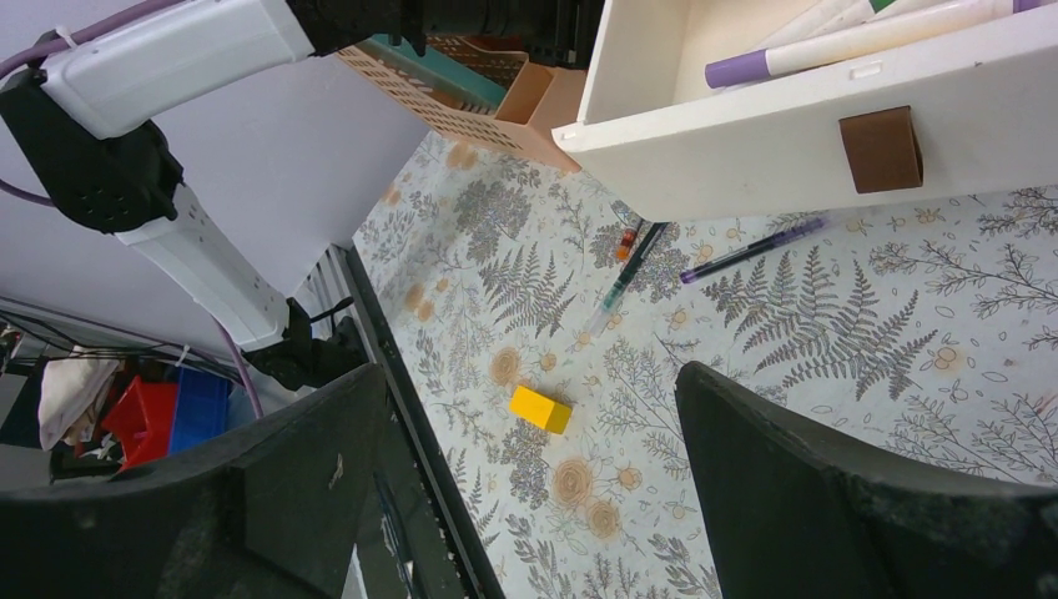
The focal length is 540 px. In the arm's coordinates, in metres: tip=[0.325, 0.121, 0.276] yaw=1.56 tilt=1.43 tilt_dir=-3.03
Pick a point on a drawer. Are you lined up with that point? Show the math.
Drawer: pixel (699, 152)
Where the gripper would land, going straight down: (814, 499)
Gap right in the image ≈ 0.039 m (measured parallel to the ground, though from here the point appears left of the landing spot)
Gap up in the image ≈ 0.101 m
Image right, in the arm's axes = (cos(yaw), sin(yaw)) = (cos(1.56), sin(1.56)) = (0.011, 1.000)
Image up, in the arm's axes = (-sin(yaw), cos(yaw)) = (-1.000, 0.011)
Move = gap right × image right + gap up × image up = 0.039 × (0.011, 1.000) + 0.101 × (-1.000, 0.011) = (-0.101, 0.040) m
Target = tip + move = (0.325, 0.121) + (-0.101, 0.040) = (0.224, 0.161) m
Distance to move = √((-0.101)² + 0.040²) = 0.109 m
Lined up (within 0.02 m)? 0.109 ≥ 0.02, so no
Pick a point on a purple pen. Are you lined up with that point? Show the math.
Purple pen: pixel (817, 224)
Where the gripper would land, going straight down: (814, 499)
Gap right in the image ≈ 0.048 m
Gap up in the image ≈ 0.184 m
Image right, in the arm's axes = (cos(yaw), sin(yaw)) = (cos(1.56), sin(1.56)) = (0.011, 1.000)
Image up, in the arm's axes = (-sin(yaw), cos(yaw)) = (-1.000, 0.011)
Move = gap right × image right + gap up × image up = 0.048 × (0.011, 1.000) + 0.184 × (-1.000, 0.011) = (-0.183, 0.050) m
Target = tip + move = (0.325, 0.121) + (-0.183, 0.050) = (0.142, 0.171) m
Distance to move = √((-0.183)² + 0.050²) = 0.190 m
Lined up (within 0.02 m)? 0.190 ≥ 0.02, so no
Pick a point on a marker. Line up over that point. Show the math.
Marker: pixel (893, 31)
Where the gripper would land, going straight down: (814, 499)
Gap right in the image ≈ 0.114 m
Gap up in the image ≈ 0.140 m
Image right, in the arm's axes = (cos(yaw), sin(yaw)) = (cos(1.56), sin(1.56)) = (0.011, 1.000)
Image up, in the arm's axes = (-sin(yaw), cos(yaw)) = (-1.000, 0.011)
Move = gap right × image right + gap up × image up = 0.114 × (0.011, 1.000) + 0.140 × (-1.000, 0.011) = (-0.139, 0.116) m
Target = tip + move = (0.325, 0.121) + (-0.139, 0.116) = (0.186, 0.237) m
Distance to move = √((-0.139)² + 0.116²) = 0.181 m
Lined up before the move (within 0.02 m)? 0.181 ≥ 0.02, so no
